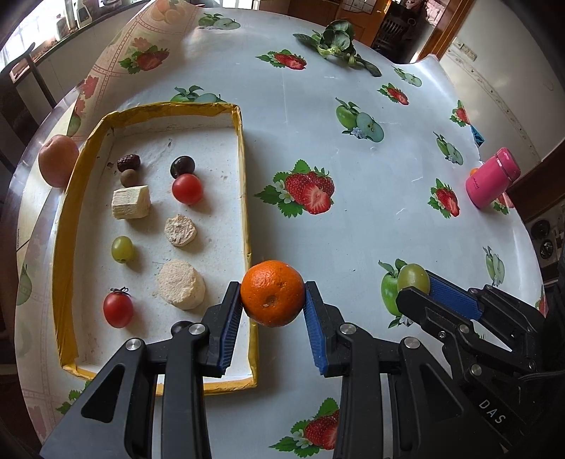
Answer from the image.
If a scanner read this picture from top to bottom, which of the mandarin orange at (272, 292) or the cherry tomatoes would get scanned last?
The mandarin orange.
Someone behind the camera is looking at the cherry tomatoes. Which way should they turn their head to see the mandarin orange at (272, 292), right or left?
Right.
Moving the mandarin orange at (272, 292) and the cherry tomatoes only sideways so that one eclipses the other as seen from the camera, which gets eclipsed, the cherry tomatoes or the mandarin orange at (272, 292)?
The cherry tomatoes.
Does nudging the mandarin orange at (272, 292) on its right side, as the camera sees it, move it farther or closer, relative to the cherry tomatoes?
Closer.
